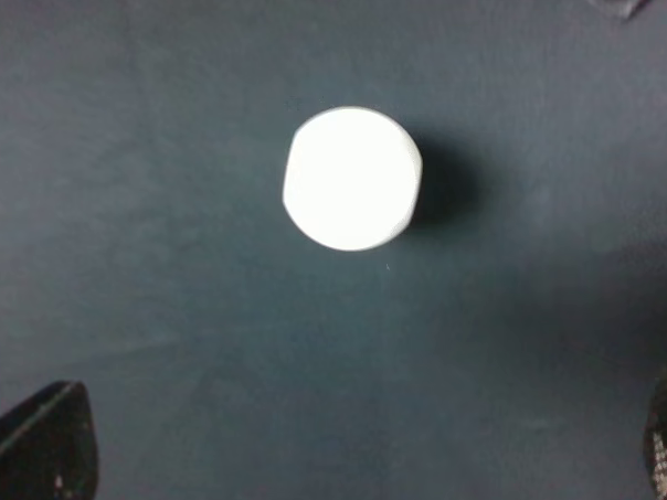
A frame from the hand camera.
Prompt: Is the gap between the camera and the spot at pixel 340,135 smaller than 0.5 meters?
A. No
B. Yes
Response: B. Yes

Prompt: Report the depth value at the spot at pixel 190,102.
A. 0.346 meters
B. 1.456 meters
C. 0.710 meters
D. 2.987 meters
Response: A. 0.346 meters

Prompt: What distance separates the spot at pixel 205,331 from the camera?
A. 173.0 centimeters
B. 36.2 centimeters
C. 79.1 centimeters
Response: B. 36.2 centimeters

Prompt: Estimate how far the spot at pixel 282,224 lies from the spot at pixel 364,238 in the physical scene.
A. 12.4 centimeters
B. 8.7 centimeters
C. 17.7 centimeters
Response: A. 12.4 centimeters

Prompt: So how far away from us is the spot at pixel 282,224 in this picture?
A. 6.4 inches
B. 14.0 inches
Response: B. 14.0 inches

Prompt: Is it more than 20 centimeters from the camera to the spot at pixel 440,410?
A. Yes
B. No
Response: A. Yes

